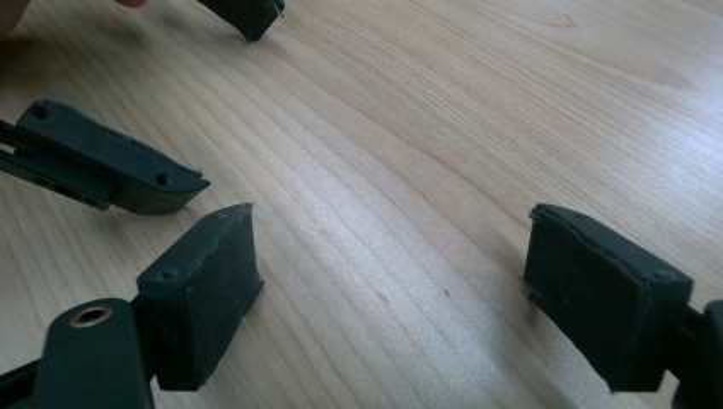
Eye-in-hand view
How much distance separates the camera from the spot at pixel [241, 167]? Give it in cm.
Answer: From the lens, the spot at pixel [241, 167] is about 12.2 centimetres away.
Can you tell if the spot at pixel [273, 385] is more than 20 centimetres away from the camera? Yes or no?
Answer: no
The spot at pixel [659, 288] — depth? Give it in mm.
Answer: The range from the camera to the spot at pixel [659, 288] is 58 millimetres.
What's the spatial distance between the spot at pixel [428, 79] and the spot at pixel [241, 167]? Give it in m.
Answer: The distance from the spot at pixel [428, 79] to the spot at pixel [241, 167] is 0.077 metres.
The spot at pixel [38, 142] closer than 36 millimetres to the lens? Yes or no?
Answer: no
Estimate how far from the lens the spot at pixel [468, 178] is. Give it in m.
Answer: Along the camera's viewing axis, the spot at pixel [468, 178] is 0.119 metres out.
